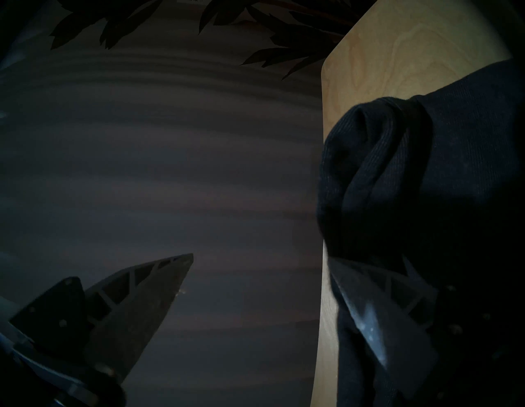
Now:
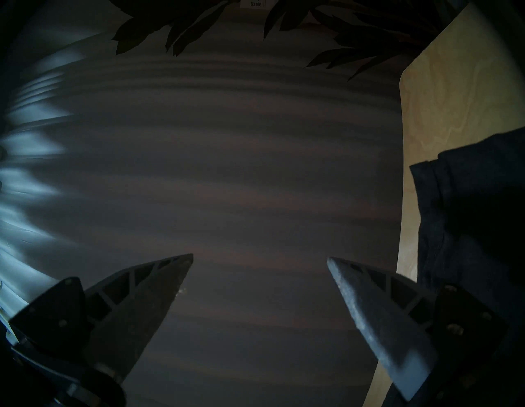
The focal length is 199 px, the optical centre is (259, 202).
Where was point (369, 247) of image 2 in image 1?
[307, 238]
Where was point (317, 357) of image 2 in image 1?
[269, 353]
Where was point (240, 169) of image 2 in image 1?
[173, 167]
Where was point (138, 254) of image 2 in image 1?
[67, 265]
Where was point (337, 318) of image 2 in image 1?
[283, 311]
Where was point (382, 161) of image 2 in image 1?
[315, 157]
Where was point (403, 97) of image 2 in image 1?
[323, 84]
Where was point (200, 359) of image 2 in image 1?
[148, 372]
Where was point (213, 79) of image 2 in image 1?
[145, 73]
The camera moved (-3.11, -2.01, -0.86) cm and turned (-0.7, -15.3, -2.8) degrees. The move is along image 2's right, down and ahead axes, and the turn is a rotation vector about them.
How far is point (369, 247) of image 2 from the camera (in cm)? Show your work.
Match in image 1: (307, 238)
Lens distortion: small
Corrected for the turn = (307, 238) rotated by (0.7, 15.3, 2.8) degrees = (366, 243)
Shift in y = 243 − 247 = -4 px, too small to triangulate
Depth by eye ≈ 74.0 cm
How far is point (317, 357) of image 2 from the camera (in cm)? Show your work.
Match in image 1: (269, 353)
Lens distortion: too large to triangulate
Depth by eye ≈ 71.5 cm
